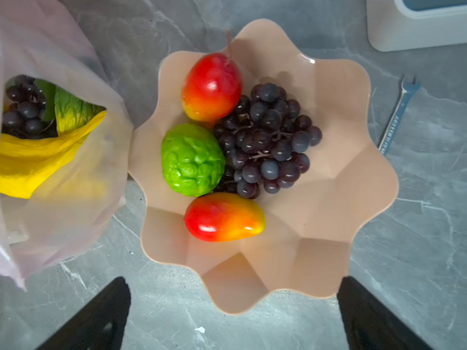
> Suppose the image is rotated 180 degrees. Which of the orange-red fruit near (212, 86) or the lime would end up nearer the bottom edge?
the orange-red fruit
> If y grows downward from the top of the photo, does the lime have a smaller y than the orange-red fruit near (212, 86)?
no
